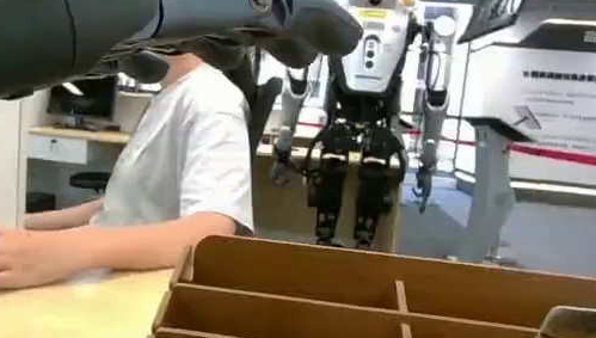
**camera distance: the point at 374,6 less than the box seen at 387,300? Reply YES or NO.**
NO

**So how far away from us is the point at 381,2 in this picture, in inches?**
70.9in

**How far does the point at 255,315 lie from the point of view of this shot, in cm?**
19.8cm

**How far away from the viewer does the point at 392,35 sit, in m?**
1.780m

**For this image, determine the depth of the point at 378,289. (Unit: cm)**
21.9cm

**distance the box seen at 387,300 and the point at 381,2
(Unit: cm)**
171.8cm

